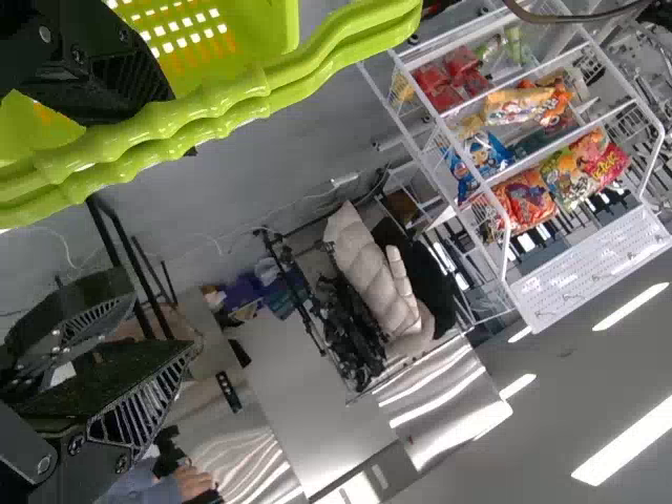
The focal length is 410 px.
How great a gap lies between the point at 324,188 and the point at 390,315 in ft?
3.78

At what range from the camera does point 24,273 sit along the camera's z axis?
6.790 feet

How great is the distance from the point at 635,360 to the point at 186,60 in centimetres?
499.4

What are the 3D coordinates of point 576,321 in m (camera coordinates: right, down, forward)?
(3.686, 1.127, 6.239)

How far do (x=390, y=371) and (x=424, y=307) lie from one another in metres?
0.73

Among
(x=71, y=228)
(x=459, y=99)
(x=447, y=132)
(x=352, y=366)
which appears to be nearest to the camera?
(x=447, y=132)

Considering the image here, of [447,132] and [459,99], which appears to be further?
[459,99]

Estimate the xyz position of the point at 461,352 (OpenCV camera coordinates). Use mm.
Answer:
(1150, 950, 3748)

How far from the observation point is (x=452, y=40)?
1550mm

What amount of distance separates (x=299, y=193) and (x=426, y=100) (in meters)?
1.83

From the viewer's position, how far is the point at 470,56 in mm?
1592

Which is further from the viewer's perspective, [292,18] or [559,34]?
[559,34]

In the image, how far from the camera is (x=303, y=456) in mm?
4642

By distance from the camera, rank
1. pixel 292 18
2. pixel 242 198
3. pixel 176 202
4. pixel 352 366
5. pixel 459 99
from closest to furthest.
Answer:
pixel 292 18 → pixel 459 99 → pixel 176 202 → pixel 242 198 → pixel 352 366

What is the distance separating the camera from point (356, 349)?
3.20 metres

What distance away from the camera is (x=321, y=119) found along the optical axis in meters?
2.41

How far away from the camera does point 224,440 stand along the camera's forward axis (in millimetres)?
3460

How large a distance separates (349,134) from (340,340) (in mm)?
1541

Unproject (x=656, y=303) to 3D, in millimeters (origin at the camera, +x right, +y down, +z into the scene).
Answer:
(4043, 705, 5131)

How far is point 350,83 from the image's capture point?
2249 millimetres

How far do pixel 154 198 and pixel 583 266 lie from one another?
2043mm

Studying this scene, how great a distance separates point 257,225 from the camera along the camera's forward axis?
10.576 ft

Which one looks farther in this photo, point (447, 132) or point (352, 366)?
point (352, 366)
